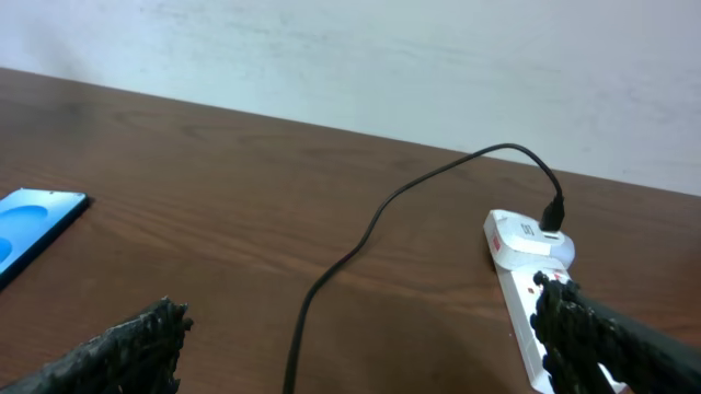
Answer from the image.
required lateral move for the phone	left
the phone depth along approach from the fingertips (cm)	22.7
